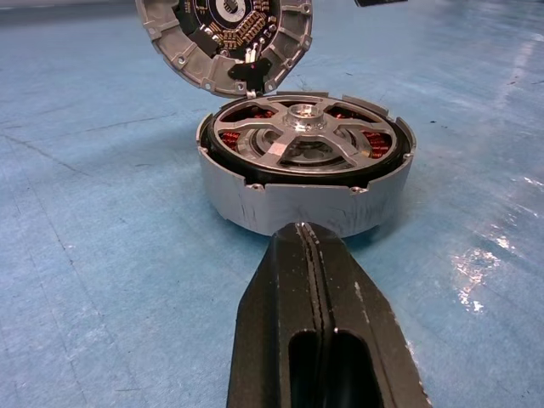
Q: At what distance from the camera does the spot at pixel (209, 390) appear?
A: 95 mm
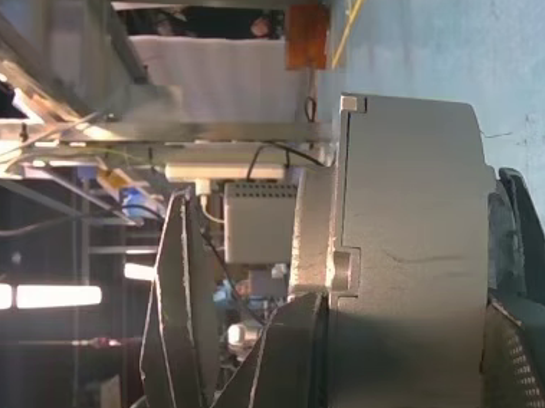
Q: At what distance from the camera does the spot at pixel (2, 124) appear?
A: 947 mm
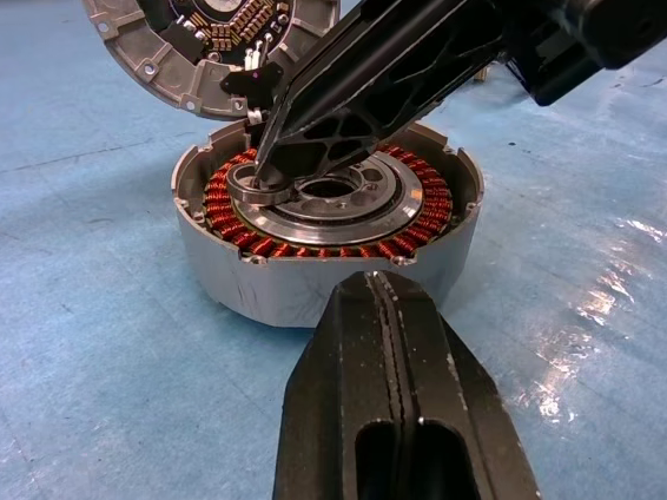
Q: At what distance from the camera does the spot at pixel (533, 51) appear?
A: 101 mm
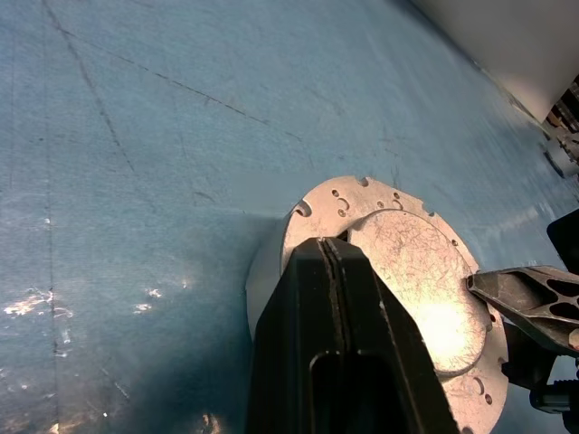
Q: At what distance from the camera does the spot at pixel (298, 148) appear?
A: 193 mm
